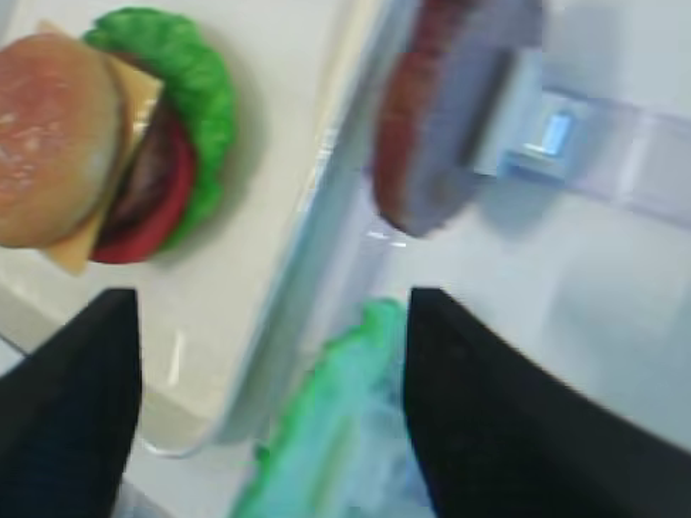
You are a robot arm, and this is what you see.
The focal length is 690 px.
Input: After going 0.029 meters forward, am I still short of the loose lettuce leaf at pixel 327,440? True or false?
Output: True
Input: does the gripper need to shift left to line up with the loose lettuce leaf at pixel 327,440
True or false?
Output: False
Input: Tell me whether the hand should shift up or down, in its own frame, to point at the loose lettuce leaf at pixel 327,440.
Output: Down
